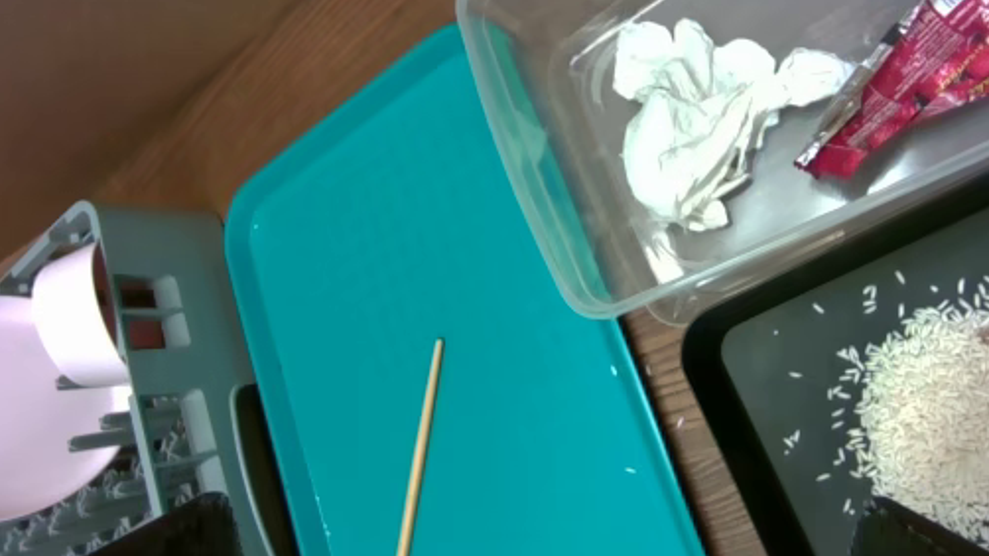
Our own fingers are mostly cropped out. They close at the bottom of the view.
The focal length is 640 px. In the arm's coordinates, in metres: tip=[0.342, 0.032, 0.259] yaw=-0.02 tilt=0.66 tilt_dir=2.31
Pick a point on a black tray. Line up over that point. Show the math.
Black tray: at (948, 239)
Going straight down, the gripper lands at: (785, 379)
Error right in the image ≈ 0.073 m
Error up in the image ≈ 0.067 m
Image right, in the arm's axes = (cos(yaw), sin(yaw)) = (cos(-0.02), sin(-0.02)) = (1.000, -0.020)
Image up, in the arm's axes = (-sin(yaw), cos(yaw)) = (0.020, 1.000)
Move = error right · image right + error up · image up = 0.073 · (1.000, -0.020) + 0.067 · (0.020, 1.000) = (0.074, 0.066) m
Target = tip + move = (0.342, 0.032) + (0.074, 0.066) = (0.416, 0.098) m
Distance to move = √(0.074² + 0.066²) = 0.099 m
Already lined up (within 0.02 m)? 0.099 ≥ 0.02, so no
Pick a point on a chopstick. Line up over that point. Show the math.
Chopstick: at (436, 367)
Going straight down, the gripper lands at: (785, 379)
Error right in the image ≈ -0.225 m
Error up in the image ≈ -0.004 m
Image right, in the arm's axes = (cos(yaw), sin(yaw)) = (cos(-0.02), sin(-0.02)) = (1.000, -0.020)
Image up, in the arm's axes = (-sin(yaw), cos(yaw)) = (0.020, 1.000)
Move = error right · image right + error up · image up = -0.225 · (1.000, -0.020) + (-0.004) · (0.020, 1.000) = (-0.225, 0.001) m
Target = tip + move = (0.342, 0.032) + (-0.225, 0.001) = (0.117, 0.033) m
Distance to move = √((-0.225)² + 0.001²) = 0.225 m
Already lined up (within 0.02 m)? 0.225 ≥ 0.02, so no
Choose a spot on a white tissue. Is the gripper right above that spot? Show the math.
White tissue: at (712, 89)
Going straight down, the gripper lands at: (785, 379)
Error right in the image ≈ -0.032 m
Error up in the image ≈ 0.149 m
Image right, in the arm's axes = (cos(yaw), sin(yaw)) = (cos(-0.02), sin(-0.02)) = (1.000, -0.020)
Image up, in the arm's axes = (-sin(yaw), cos(yaw)) = (0.020, 1.000)
Move = error right · image right + error up · image up = -0.032 · (1.000, -0.020) + 0.149 · (0.020, 1.000) = (-0.029, 0.150) m
Target = tip + move = (0.342, 0.032) + (-0.029, 0.150) = (0.313, 0.182) m
Distance to move = √((-0.029)² + 0.150²) = 0.153 m
Lined up (within 0.02 m)? 0.153 ≥ 0.02, so no
